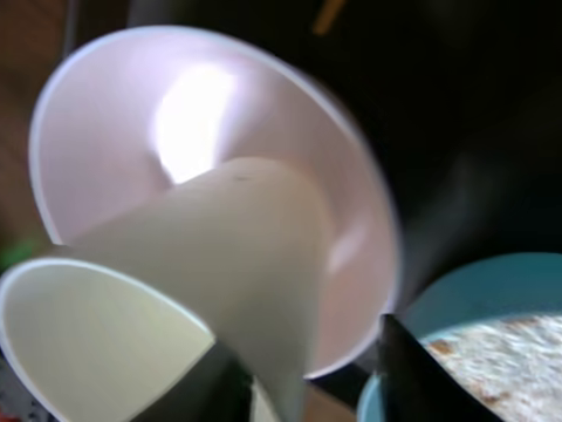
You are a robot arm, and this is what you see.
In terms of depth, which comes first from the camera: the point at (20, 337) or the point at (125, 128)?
The point at (20, 337).
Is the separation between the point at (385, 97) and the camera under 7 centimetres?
No.
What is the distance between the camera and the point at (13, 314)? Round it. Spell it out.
Ten centimetres.
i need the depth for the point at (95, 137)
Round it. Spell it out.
Thirteen centimetres.
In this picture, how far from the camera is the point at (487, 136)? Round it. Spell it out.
Twelve centimetres.
